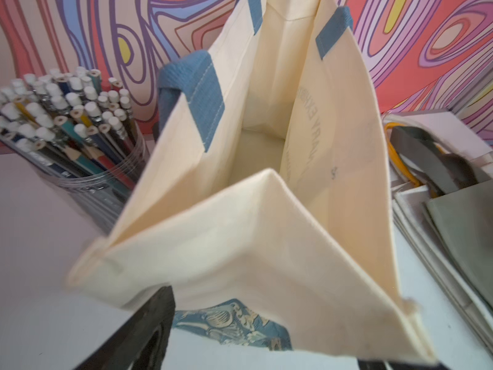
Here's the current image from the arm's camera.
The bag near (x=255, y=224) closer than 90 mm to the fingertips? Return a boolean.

true

